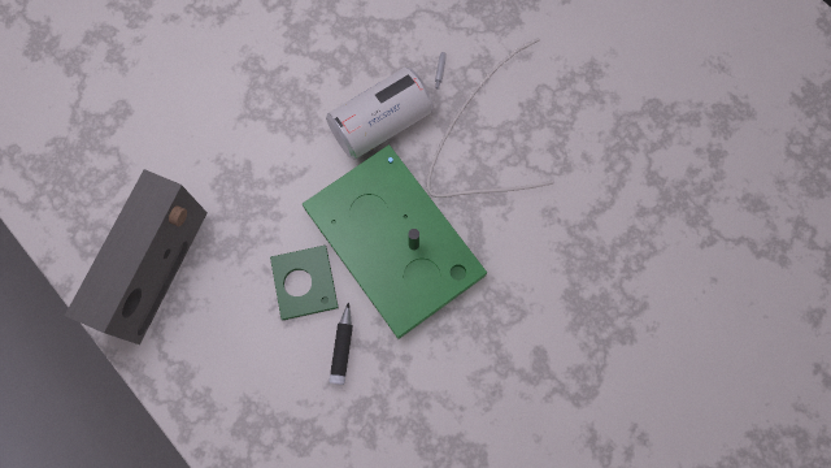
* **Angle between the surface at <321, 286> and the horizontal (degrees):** 0 deg
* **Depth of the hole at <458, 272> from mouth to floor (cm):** 1 centimeter
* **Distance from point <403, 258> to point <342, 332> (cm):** 11 centimeters
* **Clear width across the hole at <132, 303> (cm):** 4 centimeters
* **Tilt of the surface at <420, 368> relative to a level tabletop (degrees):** 0 deg
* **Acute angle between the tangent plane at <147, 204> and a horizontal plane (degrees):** 0 deg
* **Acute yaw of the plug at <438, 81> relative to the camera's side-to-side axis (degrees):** 81 deg
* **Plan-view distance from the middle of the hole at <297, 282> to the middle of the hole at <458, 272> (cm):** 20 centimeters
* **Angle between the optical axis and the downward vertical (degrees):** 15 deg
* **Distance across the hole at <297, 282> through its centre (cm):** 3 centimeters
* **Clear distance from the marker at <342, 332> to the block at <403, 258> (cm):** 2 centimeters
